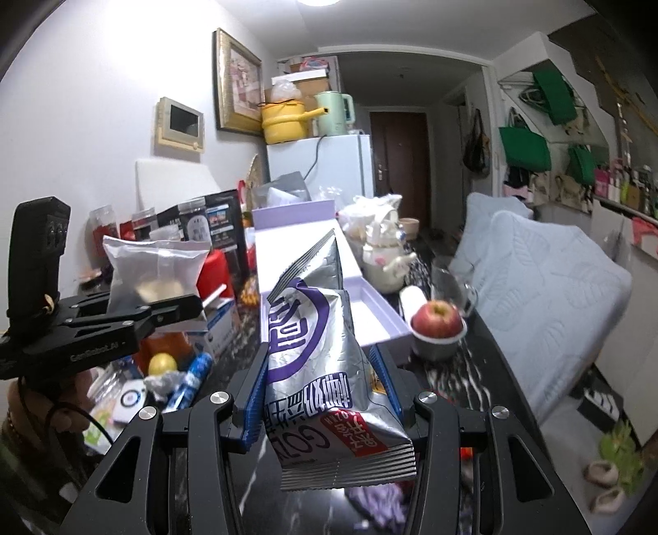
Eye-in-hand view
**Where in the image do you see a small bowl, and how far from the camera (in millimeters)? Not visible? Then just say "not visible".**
(437,349), 339 mm

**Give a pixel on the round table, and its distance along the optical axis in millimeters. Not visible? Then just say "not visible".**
not visible

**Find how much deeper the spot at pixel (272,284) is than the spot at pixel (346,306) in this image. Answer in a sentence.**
The spot at pixel (272,284) sits deeper in the scene than the spot at pixel (346,306), by 420 mm.

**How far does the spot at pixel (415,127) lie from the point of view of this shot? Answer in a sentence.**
The depth of the spot at pixel (415,127) is 3187 mm.

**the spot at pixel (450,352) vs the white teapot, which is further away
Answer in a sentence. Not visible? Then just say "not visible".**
Out of the spot at pixel (450,352) and the white teapot, the one further from the camera is the white teapot.

